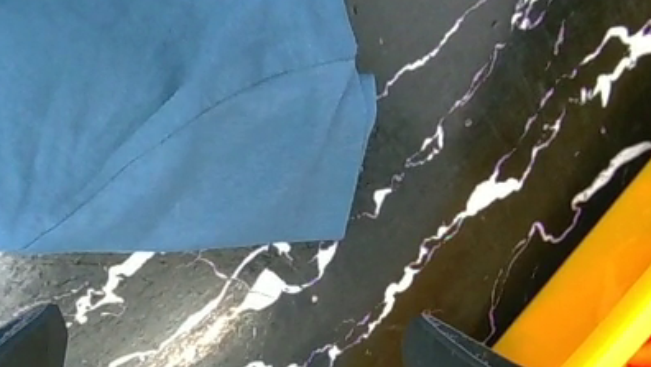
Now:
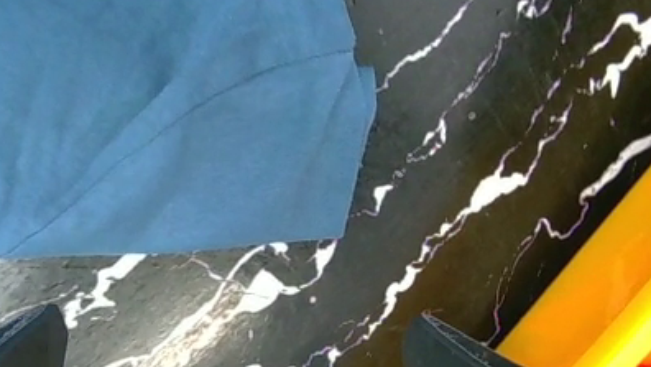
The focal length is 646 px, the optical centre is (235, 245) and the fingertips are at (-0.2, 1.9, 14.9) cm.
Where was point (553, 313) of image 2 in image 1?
[546, 314]
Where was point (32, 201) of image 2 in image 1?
[48, 199]
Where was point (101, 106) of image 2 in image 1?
[115, 108]
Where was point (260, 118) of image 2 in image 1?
[266, 122]
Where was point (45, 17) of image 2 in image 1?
[63, 24]
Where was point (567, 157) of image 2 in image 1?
[560, 163]
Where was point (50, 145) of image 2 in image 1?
[66, 146]
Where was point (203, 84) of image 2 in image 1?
[212, 89]
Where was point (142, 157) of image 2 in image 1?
[153, 158]
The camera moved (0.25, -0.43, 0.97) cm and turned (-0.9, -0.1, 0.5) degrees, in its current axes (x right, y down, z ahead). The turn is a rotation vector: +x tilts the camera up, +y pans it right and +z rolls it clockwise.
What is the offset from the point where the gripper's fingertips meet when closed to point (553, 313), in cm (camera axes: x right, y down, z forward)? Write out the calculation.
Match in image 1: (546, 314)
Lens distortion: small
With the camera's turn undone = (546, 314) rotated by (0.9, 0.1, -0.5) degrees = (547, 301)
Parallax in y = 301 - 313 = -12 px
Pixels from centre = 301 - 245 = 56 px
Depth = (focal length · move down - pixels from centre · move ahead) / parallax = (646 · (-0.43) - 56 · 0.97) / (-12) = (-277.78 - 54.32) / (-12) = -332.1 / (-12) = 27.7 cm
Right of the camera ≈ 13.8 cm
Down from the camera ≈ 2.9 cm
Offset = (right, down, depth) - fingertips = (13.8, 2.9, 27.7) - (-0.2, 1.9, 14.9) = (14.0, 1.0, 12.8) cm
Between the fingers? no
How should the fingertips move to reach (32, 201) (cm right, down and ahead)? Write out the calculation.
Match in image 1: (48, 199)
Lens distortion: small
With the camera's turn undone = (48, 199) rotated by (0.9, 0.1, -0.5) degrees = (49, 190)
Parallax in x = 49 - 32 = 17 px
Pixels from centre = 49 - 235 = -186 px
Depth = (focal length · move right - pixels from centre · move ahead) / parallax = (646 · 0.25 - (-186) · 0.97) / 17 = (161.5 - (-180.42)) / 17 = 341.92 / 17 = 20.1 cm
Right of the camera = (x - centre x) · depth / focal length = (32 - 235) · 20.1 / 646 = -6.3 cm
Down from the camera = (y - centre y) · depth / focal length = (201 - 245) · 20.1 / 646 = -1.4 cm
Offset = (right, down, depth) - fingertips = (-6.3, -1.4, 20.1) - (-0.2, 1.9, 14.9) = (-6.1, -3.3, 5.2) cm
Between the fingers? no
